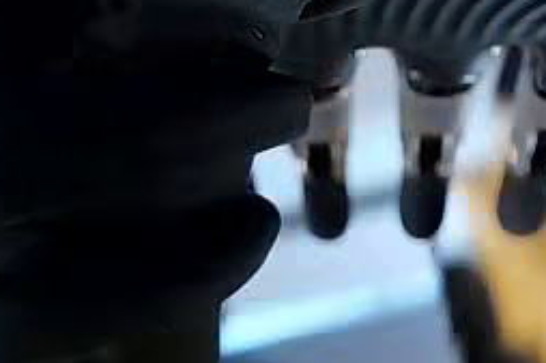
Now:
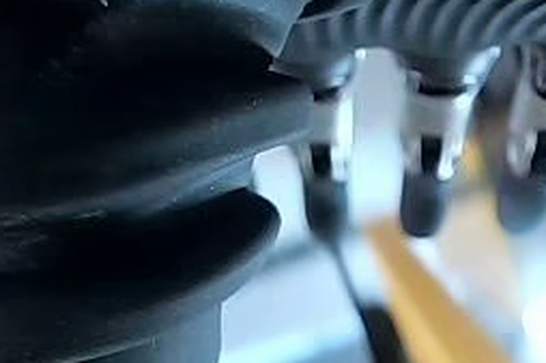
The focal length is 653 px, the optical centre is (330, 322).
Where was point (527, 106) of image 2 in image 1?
on the gripper
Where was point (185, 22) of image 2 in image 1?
on the gripper
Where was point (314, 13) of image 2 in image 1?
on the gripper
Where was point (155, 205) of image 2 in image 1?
on the gripper
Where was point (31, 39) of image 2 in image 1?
on the gripper
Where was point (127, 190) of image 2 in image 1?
on the gripper
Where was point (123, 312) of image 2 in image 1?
on the gripper
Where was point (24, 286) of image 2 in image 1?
on the gripper
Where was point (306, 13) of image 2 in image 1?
on the gripper
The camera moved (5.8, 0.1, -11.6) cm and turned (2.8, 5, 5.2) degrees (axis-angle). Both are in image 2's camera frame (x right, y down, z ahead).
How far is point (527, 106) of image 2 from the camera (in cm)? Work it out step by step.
In image 1: it moves with the camera, so can't triangulate
Depth: about 16.7 cm
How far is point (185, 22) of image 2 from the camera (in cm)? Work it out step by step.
In image 1: it moves with the camera, so can't triangulate
Depth: about 5.4 cm
